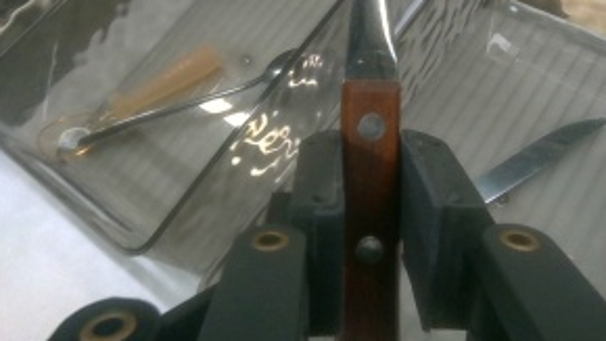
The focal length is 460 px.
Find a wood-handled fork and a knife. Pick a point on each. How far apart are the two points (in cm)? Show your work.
Wood-handled fork: pixel (368, 160), depth ≈ 8.6 cm
Knife: pixel (542, 160), depth ≈ 25.4 cm
Gap across the image ≈ 11.2 cm
Depth gap = 25.4 - 8.6 = 16.8 cm
Straight-line distance = sqrt(gap across the image^2 + depth gap^2) = sqrt(11.2^2 + 16.8^2) = 20.2 cm
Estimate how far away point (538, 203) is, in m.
0.246
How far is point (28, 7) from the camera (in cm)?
29.8
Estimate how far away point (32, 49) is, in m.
0.262
